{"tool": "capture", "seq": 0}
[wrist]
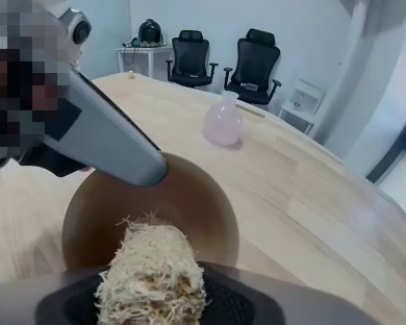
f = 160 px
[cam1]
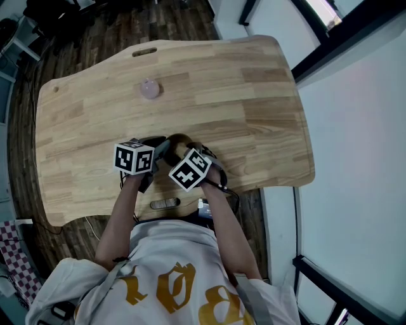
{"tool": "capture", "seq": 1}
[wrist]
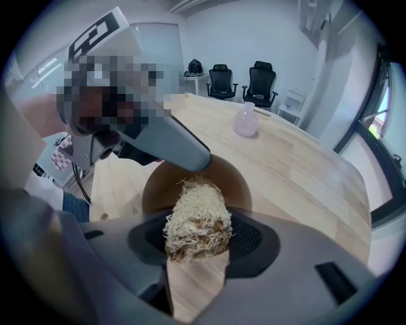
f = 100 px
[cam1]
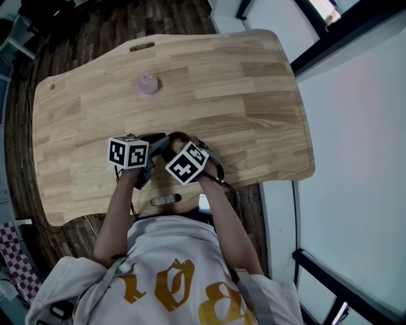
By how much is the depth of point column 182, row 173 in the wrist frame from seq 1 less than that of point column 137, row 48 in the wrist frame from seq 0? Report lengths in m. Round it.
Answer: 1.9 meters
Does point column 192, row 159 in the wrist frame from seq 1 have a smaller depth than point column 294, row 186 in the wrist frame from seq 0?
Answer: yes
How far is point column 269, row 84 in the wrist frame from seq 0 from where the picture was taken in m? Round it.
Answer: 2.1 meters
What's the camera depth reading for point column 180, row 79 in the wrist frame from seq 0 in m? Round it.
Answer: 2.0 meters
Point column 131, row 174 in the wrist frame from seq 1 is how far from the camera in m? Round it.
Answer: 0.2 meters
